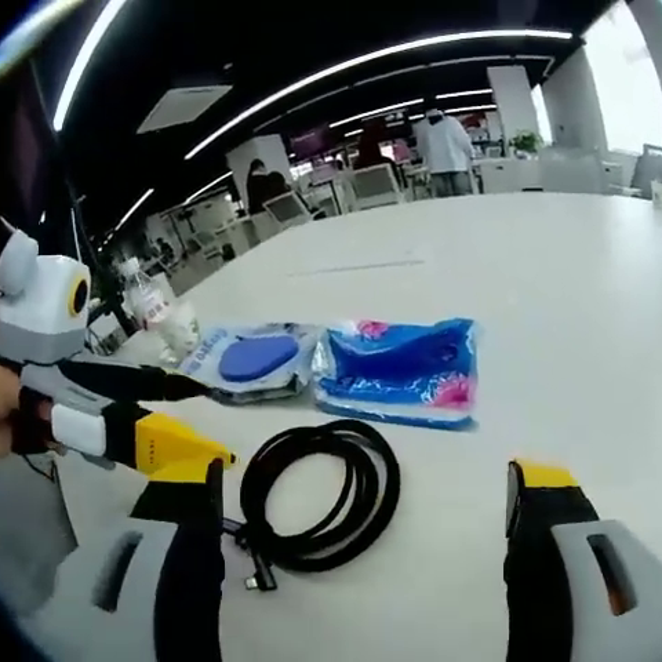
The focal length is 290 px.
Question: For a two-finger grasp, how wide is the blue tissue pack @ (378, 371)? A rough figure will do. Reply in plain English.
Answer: Looks like 129 mm.

